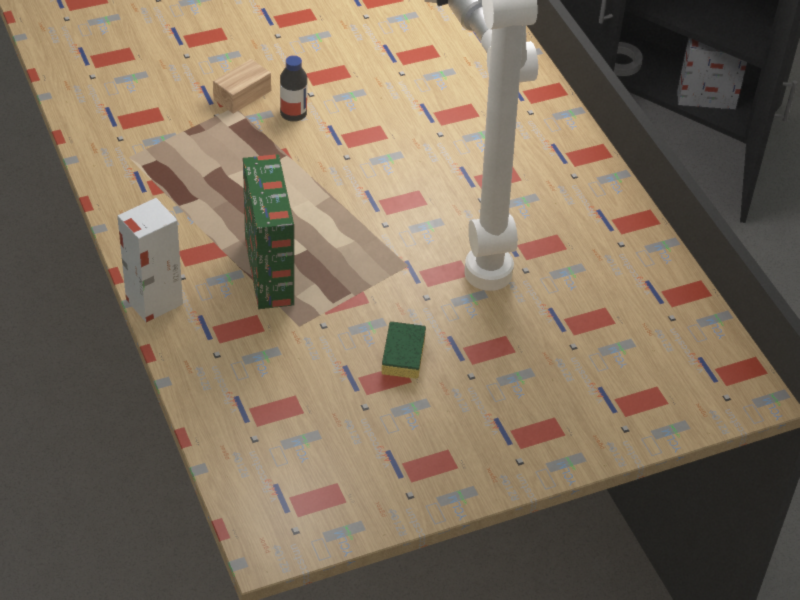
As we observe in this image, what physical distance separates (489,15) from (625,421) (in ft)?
2.266

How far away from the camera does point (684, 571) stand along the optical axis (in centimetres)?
345.4

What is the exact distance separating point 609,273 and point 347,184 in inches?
19.89

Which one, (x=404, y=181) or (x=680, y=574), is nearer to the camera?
(x=404, y=181)

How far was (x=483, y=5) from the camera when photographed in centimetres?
266.5

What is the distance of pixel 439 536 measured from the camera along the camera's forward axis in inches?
104.45

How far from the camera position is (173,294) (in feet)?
9.530

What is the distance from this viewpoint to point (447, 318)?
2944mm

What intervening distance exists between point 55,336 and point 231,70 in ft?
3.159

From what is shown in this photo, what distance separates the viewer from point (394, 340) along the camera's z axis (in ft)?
9.402

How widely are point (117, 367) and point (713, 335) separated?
1509 mm

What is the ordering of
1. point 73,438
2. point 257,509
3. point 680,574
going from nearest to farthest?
1. point 257,509
2. point 680,574
3. point 73,438

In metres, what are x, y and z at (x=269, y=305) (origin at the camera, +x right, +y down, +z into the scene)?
(-0.221, 0.009, 2.935)

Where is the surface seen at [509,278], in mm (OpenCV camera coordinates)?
(189, -37, 2992)

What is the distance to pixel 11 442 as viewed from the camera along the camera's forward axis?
374.0 cm

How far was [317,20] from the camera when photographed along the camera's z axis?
3478 millimetres

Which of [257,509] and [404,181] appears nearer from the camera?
[257,509]
